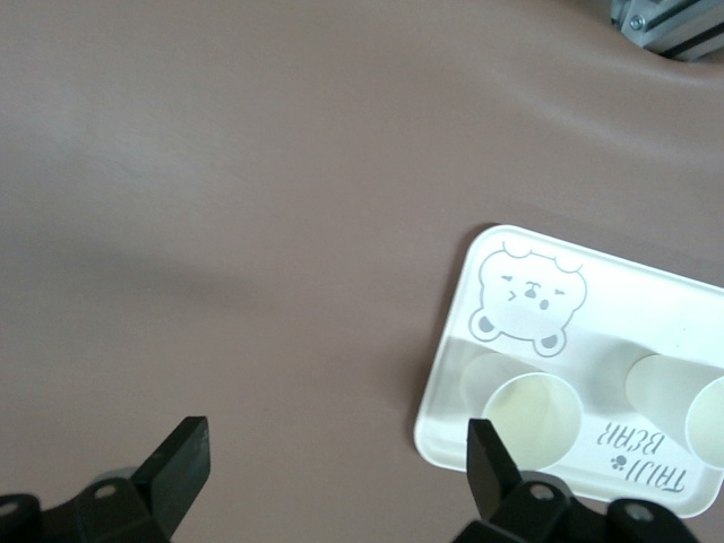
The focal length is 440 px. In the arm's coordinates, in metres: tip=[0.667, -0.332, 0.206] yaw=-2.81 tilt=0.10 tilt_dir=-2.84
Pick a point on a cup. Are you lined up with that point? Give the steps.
Cup: pixel (534, 410)
Going straight down, the gripper lands at: (328, 327)
Gap right in the picture ≈ 0.179 m
Gap up in the picture ≈ -0.079 m
Picture right, in the arm's axes = (cos(yaw), sin(yaw)) = (cos(-2.81), sin(-2.81)) = (-0.946, -0.326)
Picture up, in the arm's axes = (-sin(yaw), cos(yaw)) = (0.326, -0.946)
Move = gap right × picture right + gap up × picture up = 0.179 × (-0.946, -0.326) + (-0.079) × (0.326, -0.946) = (-0.195, 0.016) m
Target = tip + move = (0.667, -0.332) + (-0.195, 0.016) = (0.472, -0.316) m
Length of the move = √((-0.195)² + 0.016²) = 0.196 m
Lined up (within 0.02 m)? 0.196 ≥ 0.02, so no
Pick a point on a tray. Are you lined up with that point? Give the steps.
Tray: pixel (617, 311)
Going straight down, the gripper lands at: (328, 327)
Gap right in the picture ≈ 0.263 m
Gap up in the picture ≈ 0.004 m
Picture right, in the arm's axes = (cos(yaw), sin(yaw)) = (cos(-2.81), sin(-2.81)) = (-0.946, -0.326)
Picture up, in the arm's axes = (-sin(yaw), cos(yaw)) = (0.326, -0.946)
Move = gap right × picture right + gap up × picture up = 0.263 × (-0.946, -0.326) + 0.004 × (0.326, -0.946) = (-0.247, -0.090) m
Target = tip + move = (0.667, -0.332) + (-0.247, -0.090) = (0.420, -0.422) m
Length of the move = √((-0.247)² + (-0.090)²) = 0.263 m
Lined up (within 0.02 m)? 0.263 ≥ 0.02, so no
